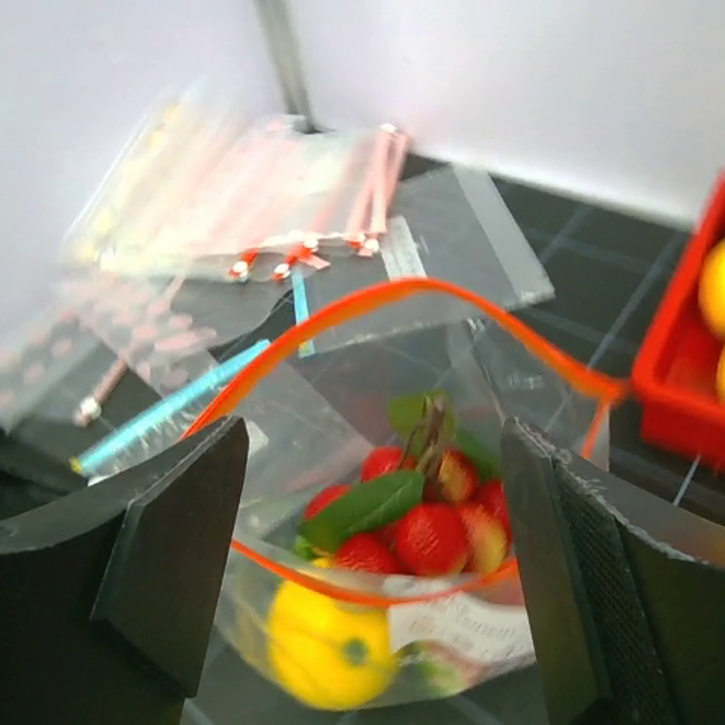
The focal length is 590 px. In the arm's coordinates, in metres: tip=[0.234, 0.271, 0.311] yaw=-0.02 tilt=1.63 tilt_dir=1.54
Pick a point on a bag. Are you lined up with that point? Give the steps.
Bag: pixel (357, 638)
Where the gripper would land if lowered vertically: (457, 716)
Error right in the image ≈ -0.040 m
Error up in the image ≈ 0.011 m
Image right, in the arm's axes = (cos(yaw), sin(yaw)) = (cos(-0.02), sin(-0.02)) = (1.000, -0.020)
Image up, in the arm's axes = (-sin(yaw), cos(yaw)) = (0.020, 1.000)
Move = error right * image right + error up * image up = -0.040 * (1.000, -0.020) + 0.011 * (0.020, 1.000) = (-0.040, 0.012) m
Target = tip + move = (0.234, 0.271) + (-0.040, 0.012) = (0.194, 0.283) m
Length of the move = sqrt((-0.040)^2 + 0.012^2) = 0.042 m
Lined up (within 0.02 m)? 0.042 >= 0.02, so no
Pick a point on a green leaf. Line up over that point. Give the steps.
Green leaf: pixel (376, 502)
Where the gripper would land if lowered vertically: (457, 716)
Error right in the image ≈ -0.025 m
Error up in the image ≈ 0.067 m
Image right, in the arm's axes = (cos(yaw), sin(yaw)) = (cos(-0.02), sin(-0.02)) = (1.000, -0.020)
Image up, in the arm's axes = (-sin(yaw), cos(yaw)) = (0.020, 1.000)
Move = error right * image right + error up * image up = -0.025 * (1.000, -0.020) + 0.067 * (0.020, 1.000) = (-0.024, 0.068) m
Target = tip + move = (0.234, 0.271) + (-0.024, 0.068) = (0.210, 0.339) m
Length of the move = sqrt((-0.024)^2 + 0.068^2) = 0.072 m
Already lined up (within 0.02 m)? 0.072 >= 0.02, so no
